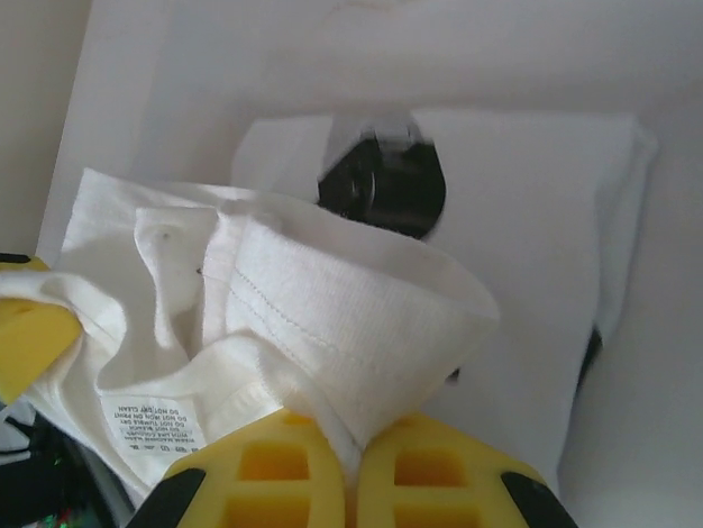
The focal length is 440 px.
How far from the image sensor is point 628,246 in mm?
154

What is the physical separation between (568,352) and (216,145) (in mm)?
260

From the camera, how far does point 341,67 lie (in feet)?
0.776

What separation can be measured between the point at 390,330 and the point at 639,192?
128mm

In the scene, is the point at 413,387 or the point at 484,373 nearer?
the point at 413,387

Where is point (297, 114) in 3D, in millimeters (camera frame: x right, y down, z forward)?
(-32, -88, 258)

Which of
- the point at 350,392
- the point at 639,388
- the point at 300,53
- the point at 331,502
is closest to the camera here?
the point at 331,502

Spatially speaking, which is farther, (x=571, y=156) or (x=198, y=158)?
(x=198, y=158)

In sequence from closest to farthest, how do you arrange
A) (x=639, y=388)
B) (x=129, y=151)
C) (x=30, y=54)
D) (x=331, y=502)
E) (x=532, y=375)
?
1. (x=331, y=502)
2. (x=639, y=388)
3. (x=532, y=375)
4. (x=129, y=151)
5. (x=30, y=54)

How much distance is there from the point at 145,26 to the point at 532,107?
383 mm

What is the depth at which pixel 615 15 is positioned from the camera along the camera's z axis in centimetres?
16.2

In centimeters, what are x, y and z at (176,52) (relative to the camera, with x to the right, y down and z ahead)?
(-14.5, -17.6, 36.3)

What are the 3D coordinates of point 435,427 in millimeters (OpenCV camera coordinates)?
(15, 29, 77)

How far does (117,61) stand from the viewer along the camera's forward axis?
0.439m

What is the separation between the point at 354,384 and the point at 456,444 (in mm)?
19

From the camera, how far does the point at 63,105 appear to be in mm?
569

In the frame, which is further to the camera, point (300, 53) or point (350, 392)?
point (300, 53)

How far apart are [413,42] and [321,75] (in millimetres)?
59

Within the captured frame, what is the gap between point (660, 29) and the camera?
0.504 ft

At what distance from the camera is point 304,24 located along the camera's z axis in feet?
0.858

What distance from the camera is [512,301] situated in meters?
0.176

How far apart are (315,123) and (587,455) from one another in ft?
0.668

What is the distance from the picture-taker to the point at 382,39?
0.221m
